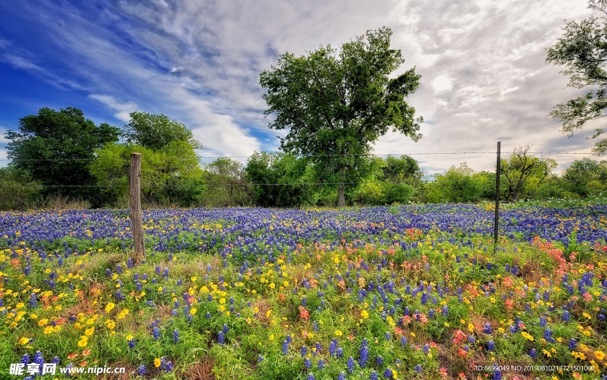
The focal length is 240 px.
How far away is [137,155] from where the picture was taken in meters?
5.49

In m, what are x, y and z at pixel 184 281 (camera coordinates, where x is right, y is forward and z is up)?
(-2.30, 4.64, -1.77)

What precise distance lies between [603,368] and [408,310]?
6.43 feet

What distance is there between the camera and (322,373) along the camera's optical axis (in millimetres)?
2539

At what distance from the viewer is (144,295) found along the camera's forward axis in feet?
13.3

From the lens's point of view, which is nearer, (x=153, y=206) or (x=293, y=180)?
(x=153, y=206)

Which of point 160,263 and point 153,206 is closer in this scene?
point 160,263

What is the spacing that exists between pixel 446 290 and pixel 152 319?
465 centimetres

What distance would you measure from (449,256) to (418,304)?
2.23 meters

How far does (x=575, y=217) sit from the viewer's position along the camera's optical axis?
909 cm

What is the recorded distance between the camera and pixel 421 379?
2602mm

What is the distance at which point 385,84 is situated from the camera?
22.4 meters

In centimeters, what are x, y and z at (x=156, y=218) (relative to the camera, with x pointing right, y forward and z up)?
(-610, 993, -119)

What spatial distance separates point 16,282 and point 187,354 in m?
4.33

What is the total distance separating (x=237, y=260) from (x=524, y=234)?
25.7ft

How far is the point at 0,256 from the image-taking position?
5.29m

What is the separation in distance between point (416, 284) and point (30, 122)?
40099 mm

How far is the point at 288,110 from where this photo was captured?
2336 cm

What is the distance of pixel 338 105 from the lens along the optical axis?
21.7m

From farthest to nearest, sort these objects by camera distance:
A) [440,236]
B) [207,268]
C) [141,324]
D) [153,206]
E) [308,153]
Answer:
[308,153] > [153,206] > [440,236] > [207,268] > [141,324]

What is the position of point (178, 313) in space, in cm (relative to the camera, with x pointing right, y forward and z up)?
(-181, 348, -179)

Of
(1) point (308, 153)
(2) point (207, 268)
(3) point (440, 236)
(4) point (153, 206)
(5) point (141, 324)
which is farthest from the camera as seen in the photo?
(1) point (308, 153)
